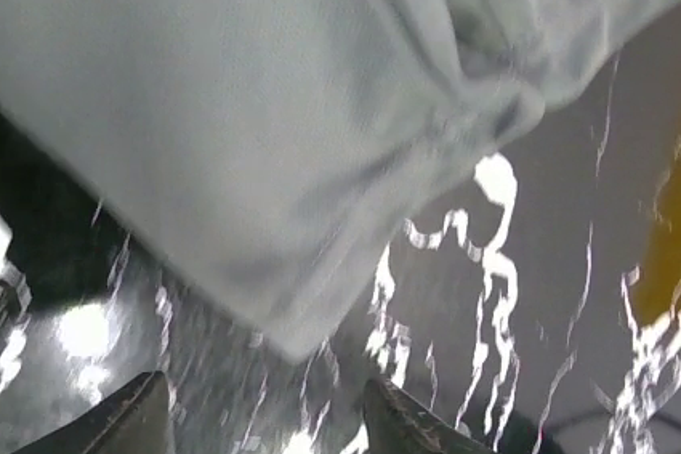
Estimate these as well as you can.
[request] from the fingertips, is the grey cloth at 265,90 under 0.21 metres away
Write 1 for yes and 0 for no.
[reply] 1
